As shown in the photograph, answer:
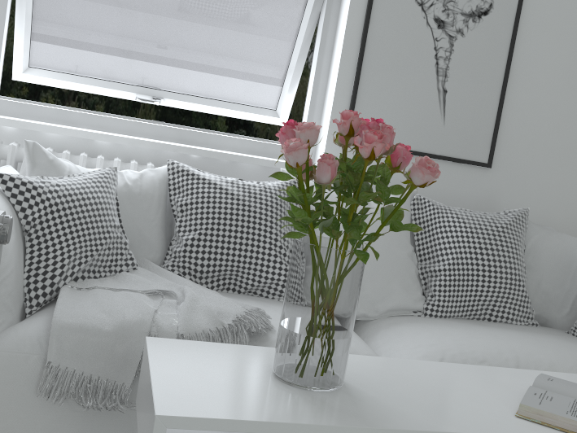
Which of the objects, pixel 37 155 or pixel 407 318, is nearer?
pixel 37 155

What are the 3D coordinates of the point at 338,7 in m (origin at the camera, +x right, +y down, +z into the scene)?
(0.22, -0.93, 3.18)

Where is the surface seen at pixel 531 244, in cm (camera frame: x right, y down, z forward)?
(99, 11, 293)

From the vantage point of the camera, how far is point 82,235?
2204 mm

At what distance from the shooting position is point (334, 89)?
122 inches

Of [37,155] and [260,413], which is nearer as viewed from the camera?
[260,413]

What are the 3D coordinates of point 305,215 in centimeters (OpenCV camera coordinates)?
(3, 0, 146)

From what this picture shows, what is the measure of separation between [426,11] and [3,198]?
6.39ft

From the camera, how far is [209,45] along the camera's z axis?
10.9 ft

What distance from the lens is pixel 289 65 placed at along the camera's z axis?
11.2 feet

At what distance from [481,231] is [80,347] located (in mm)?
1591

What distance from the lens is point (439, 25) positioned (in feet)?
10.3

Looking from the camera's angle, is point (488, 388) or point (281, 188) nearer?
point (488, 388)

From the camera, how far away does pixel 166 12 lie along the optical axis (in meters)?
3.20

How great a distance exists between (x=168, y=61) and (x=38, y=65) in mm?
581

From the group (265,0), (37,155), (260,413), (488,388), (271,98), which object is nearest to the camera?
(260,413)

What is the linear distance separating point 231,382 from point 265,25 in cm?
216

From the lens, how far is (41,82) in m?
3.31

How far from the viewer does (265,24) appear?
129 inches

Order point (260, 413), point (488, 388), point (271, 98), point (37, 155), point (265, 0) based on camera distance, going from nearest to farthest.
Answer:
point (260, 413), point (488, 388), point (37, 155), point (265, 0), point (271, 98)

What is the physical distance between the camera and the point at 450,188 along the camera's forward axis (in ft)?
10.8

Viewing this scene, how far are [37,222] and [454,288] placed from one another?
1.48 m

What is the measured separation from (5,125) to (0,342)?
44.0 inches
